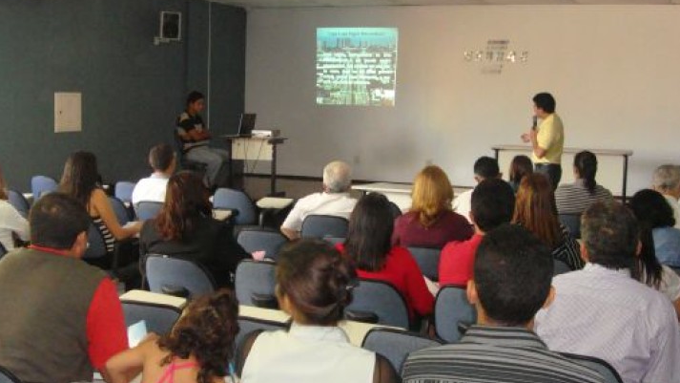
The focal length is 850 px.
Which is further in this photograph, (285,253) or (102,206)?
(102,206)

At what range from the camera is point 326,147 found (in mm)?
12931

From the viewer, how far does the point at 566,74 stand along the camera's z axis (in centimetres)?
1152

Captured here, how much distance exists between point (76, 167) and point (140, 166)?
19.4 ft

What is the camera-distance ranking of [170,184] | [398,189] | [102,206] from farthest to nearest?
1. [398,189]
2. [102,206]
3. [170,184]

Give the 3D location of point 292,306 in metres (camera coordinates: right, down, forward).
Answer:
(-0.12, 0.28, 2.08)

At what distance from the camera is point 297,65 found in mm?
12963

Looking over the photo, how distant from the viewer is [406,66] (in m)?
12.3

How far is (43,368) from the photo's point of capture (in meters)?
2.53

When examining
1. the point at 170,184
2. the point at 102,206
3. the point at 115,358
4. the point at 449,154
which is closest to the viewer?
the point at 115,358

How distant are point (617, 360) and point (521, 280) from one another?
1.24 m

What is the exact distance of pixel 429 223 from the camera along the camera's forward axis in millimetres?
4697

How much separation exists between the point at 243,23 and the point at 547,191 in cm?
949

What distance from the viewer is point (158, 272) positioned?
159 inches

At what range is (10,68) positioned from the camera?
8692 millimetres

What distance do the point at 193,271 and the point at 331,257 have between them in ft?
6.43

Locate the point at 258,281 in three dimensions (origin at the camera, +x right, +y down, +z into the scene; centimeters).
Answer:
(-38, 42, 393)

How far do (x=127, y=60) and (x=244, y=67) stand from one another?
2978mm

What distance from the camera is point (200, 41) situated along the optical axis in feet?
39.2

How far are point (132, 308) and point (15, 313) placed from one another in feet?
1.87

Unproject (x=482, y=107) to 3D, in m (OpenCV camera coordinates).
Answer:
(2.01, -1.19, 12.00)

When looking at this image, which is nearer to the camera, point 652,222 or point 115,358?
point 115,358

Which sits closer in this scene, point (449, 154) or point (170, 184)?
point (170, 184)
